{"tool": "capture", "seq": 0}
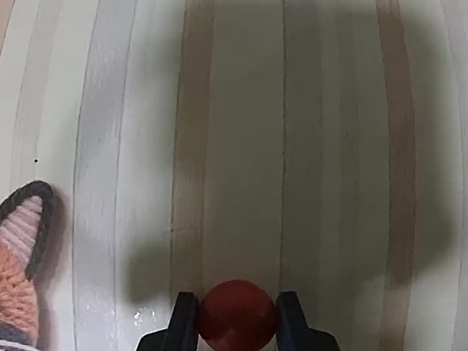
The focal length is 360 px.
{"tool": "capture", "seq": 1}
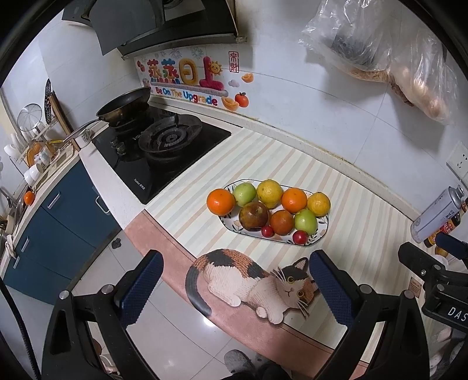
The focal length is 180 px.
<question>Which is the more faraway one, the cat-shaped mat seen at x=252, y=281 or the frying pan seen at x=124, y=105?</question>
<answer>The frying pan</answer>
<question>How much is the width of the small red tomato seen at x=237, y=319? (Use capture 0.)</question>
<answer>2.6 cm</answer>
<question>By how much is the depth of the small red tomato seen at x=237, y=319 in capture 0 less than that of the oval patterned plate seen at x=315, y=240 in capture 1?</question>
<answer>25.8 cm</answer>
